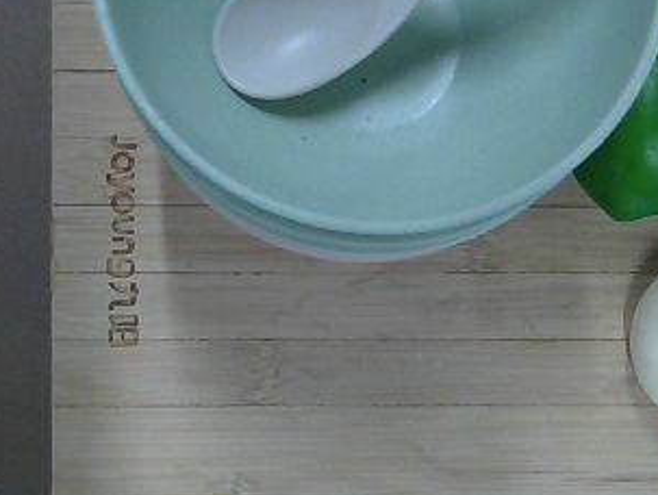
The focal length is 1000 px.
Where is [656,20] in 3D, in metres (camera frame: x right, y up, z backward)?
(0.075, 0.052, -0.234)

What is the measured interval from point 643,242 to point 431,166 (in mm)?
110

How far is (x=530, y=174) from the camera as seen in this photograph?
0.23 meters

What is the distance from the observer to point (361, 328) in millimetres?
334

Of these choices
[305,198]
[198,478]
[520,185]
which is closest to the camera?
[520,185]

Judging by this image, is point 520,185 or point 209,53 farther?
point 209,53

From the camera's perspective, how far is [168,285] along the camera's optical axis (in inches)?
13.04

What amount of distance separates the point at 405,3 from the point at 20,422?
0.634 feet

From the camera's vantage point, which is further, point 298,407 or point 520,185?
point 298,407

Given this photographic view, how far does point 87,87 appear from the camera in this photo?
333 millimetres

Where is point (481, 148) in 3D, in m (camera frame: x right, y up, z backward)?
(0.039, 0.025, -0.263)

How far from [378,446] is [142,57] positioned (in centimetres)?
15.7

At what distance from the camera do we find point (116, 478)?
1.075 feet

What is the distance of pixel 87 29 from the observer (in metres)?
0.33

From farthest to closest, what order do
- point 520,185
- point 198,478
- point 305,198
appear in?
point 198,478 > point 305,198 > point 520,185

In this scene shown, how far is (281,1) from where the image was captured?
0.894 feet

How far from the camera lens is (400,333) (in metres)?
0.33

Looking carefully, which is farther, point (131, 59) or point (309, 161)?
point (309, 161)

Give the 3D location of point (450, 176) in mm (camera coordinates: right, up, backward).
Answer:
(31, 18, -257)

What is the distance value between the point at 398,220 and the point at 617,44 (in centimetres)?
6.7

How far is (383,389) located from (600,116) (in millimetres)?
134

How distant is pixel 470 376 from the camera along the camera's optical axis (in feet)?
1.10

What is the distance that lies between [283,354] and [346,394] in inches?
0.97
